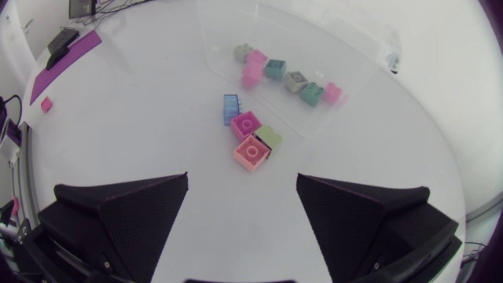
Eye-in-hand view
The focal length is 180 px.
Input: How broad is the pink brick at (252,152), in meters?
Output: 0.033
